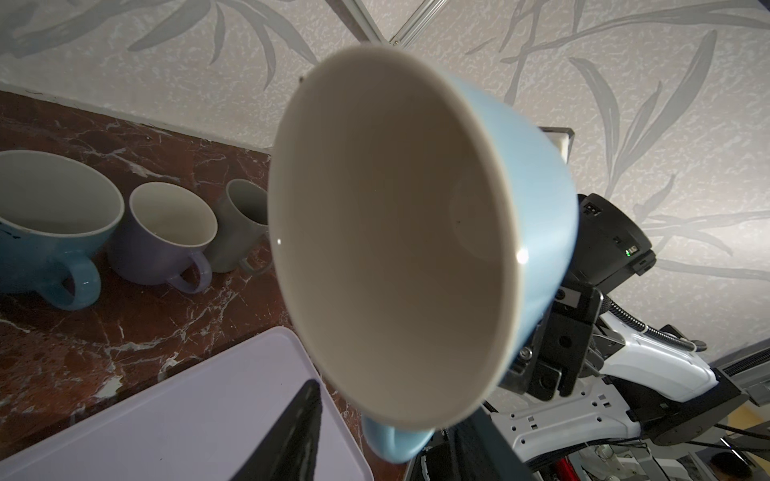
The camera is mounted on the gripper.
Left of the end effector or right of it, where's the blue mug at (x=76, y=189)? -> left
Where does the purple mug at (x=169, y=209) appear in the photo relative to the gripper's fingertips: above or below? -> above
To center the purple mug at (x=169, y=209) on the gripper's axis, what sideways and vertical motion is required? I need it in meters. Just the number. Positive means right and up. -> (-0.263, -0.032)
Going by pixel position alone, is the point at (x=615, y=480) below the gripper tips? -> yes
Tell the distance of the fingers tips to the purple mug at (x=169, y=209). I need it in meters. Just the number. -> 0.371
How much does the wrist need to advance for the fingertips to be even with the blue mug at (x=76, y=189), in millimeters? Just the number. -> 181
